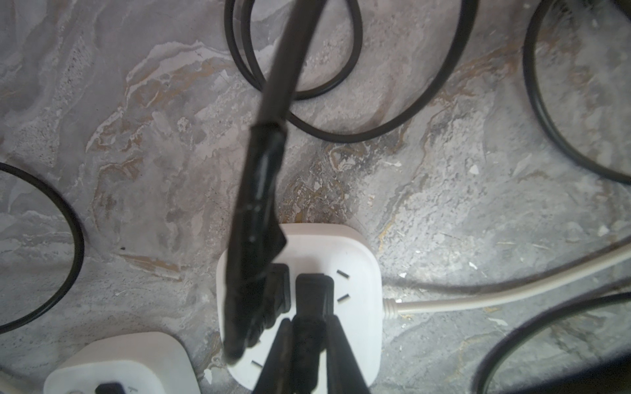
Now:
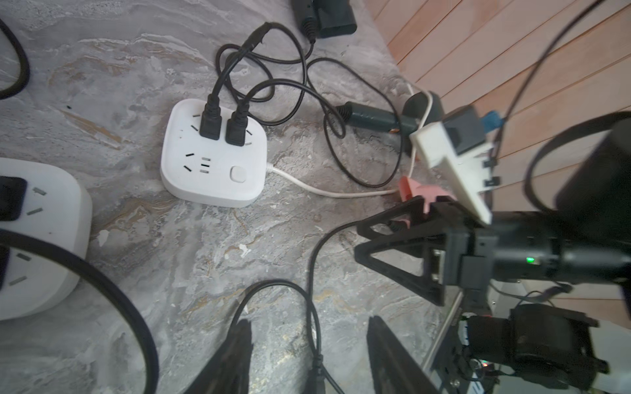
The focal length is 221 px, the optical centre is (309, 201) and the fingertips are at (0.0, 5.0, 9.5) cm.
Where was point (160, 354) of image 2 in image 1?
out of view
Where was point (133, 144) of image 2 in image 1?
[190, 268]
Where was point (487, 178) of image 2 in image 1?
out of view
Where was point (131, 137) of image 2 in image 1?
[185, 260]
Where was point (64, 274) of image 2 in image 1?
out of view
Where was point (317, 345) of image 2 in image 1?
out of view
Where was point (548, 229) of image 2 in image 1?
out of view
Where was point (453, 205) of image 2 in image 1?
out of view
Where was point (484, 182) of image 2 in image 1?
out of view
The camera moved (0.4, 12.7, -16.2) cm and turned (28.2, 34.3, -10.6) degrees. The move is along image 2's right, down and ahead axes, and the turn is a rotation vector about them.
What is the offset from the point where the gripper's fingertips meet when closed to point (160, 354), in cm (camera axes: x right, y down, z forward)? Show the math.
Match in image 1: out of view, so can't triangulate
Depth ≈ 18.0 cm
Right of the camera ≈ -12.1 cm
Down from the camera ≈ 11.7 cm
Offset = (right, down, depth) - fingertips = (-12.1, 11.7, 18.0) - (0.0, 5.0, 9.5) = (-12.1, 6.7, 8.5) cm
If I closed now, would that point be between the fingertips? no
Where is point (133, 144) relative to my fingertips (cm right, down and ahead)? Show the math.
Match in image 1: (190, 268)
Lens distortion: small
Corrected for the turn = (190, 268) rotated by (-28.2, -34.3, 10.6) degrees = (-449, 561)
Parallax in x = -449 - 133 = -582 px
Pixels from centre = -449 - 309 = -758 px
Depth = (focal length · move right - pixels from centre · move ahead) / parallax = (221 · 0.4 - (-758) · (-16.2)) / (-582) = (88.4 - 12279.6) / (-582) = -12191.2 / (-582) = 20.9 cm
Right of the camera ≈ -16.7 cm
Down from the camera ≈ -5.1 cm
Offset = (right, down, depth) - fingertips = (-16.7, -5.1, 20.9) - (0.0, 5.0, 9.5) = (-16.7, -10.1, 11.4) cm
If I closed now, would that point be between the fingertips? no
